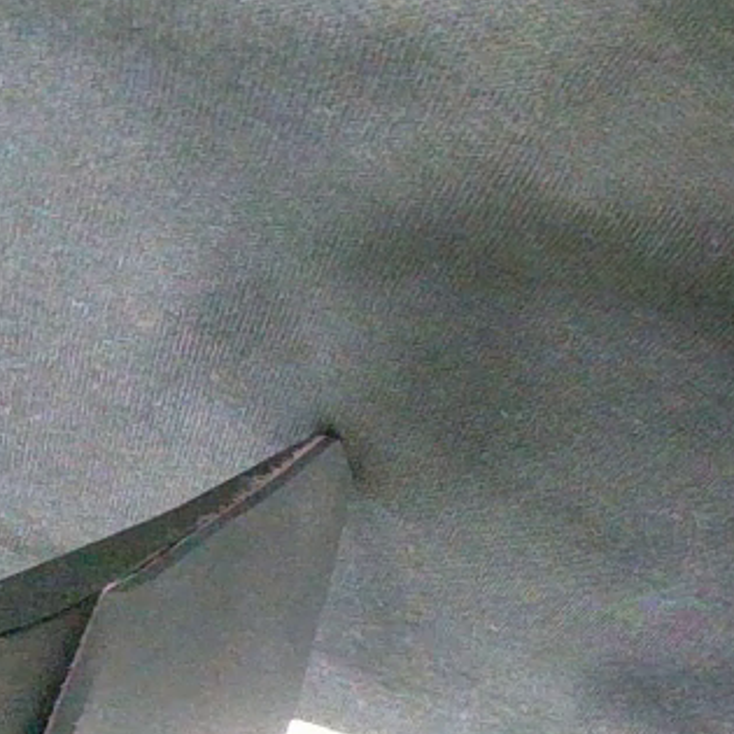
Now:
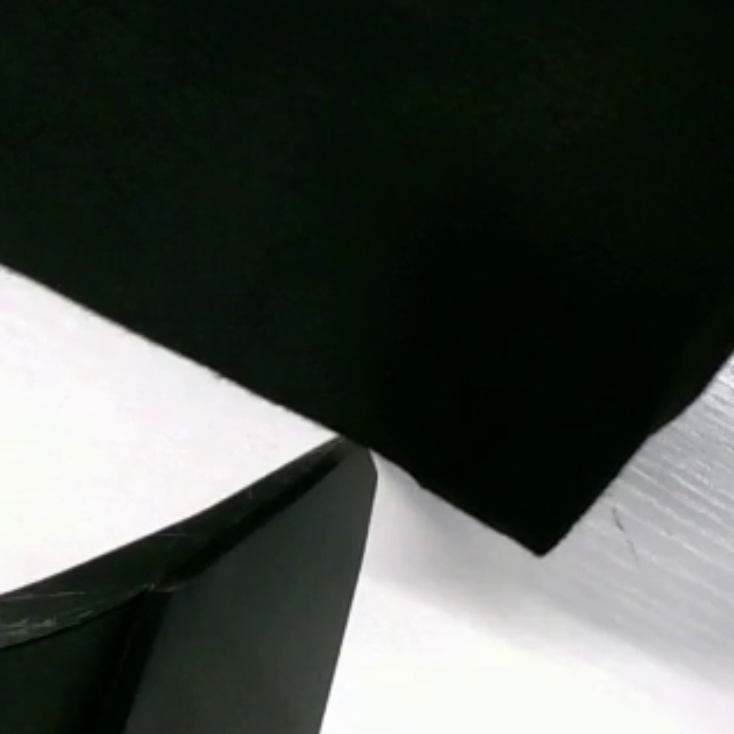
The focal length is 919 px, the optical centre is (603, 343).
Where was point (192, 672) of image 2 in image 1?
on the gripper
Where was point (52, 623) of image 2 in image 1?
on the gripper
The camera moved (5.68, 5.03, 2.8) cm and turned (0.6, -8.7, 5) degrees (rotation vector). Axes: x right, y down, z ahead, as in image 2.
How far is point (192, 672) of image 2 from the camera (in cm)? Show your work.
Same point in image 1: it moves with the camera, so can't triangulate
Estimated depth ≈ 8.7 cm
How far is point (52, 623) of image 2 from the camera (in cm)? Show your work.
Same point in image 1: it moves with the camera, so can't triangulate
Estimated depth ≈ 7.5 cm
